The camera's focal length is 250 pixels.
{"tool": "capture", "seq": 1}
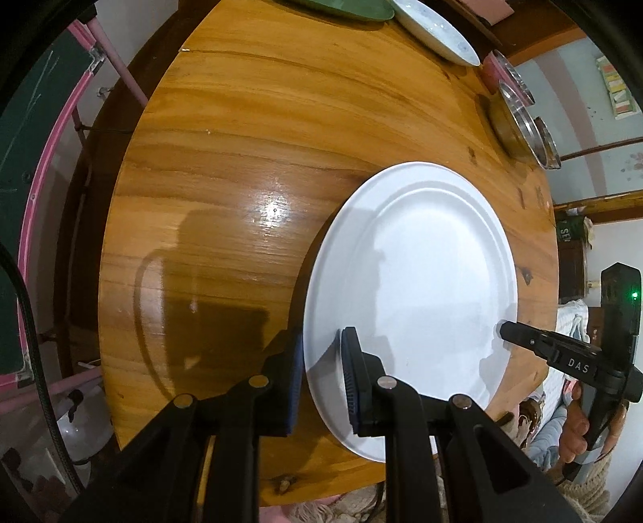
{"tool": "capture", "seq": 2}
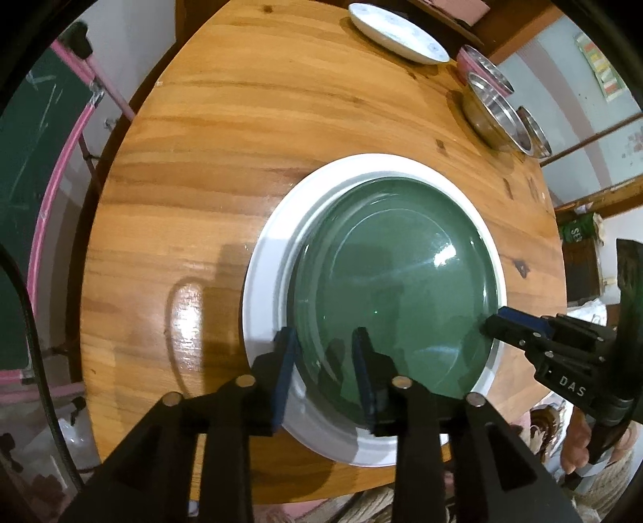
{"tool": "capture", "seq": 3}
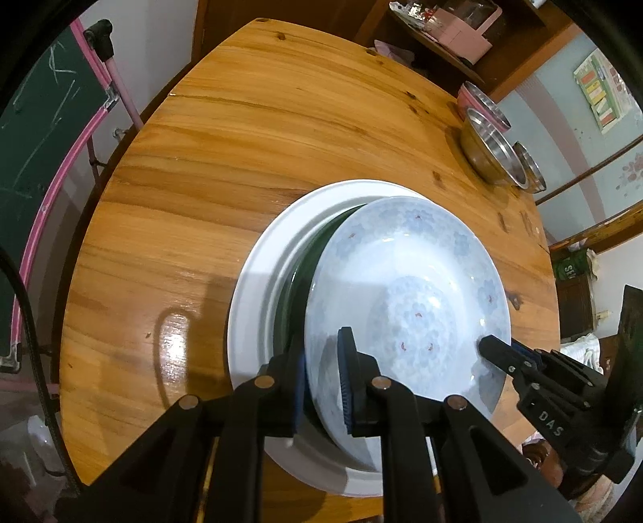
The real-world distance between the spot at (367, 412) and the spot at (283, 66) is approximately 325 mm.
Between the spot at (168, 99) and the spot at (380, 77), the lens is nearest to the spot at (168, 99).
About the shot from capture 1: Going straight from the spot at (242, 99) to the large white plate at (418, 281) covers 166 mm.
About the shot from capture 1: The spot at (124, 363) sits 95 mm from the camera.
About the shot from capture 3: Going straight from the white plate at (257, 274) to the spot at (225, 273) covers 26 mm.
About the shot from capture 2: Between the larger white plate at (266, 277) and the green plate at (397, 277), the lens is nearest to the larger white plate.
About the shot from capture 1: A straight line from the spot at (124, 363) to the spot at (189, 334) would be 45 mm long.
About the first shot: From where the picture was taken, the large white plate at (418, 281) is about 156 mm away.
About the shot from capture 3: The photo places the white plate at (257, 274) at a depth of 123 mm.
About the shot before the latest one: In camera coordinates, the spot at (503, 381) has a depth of 197 mm.
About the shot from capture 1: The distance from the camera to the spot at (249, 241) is 124 mm.
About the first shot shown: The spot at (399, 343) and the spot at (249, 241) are 111 mm apart.
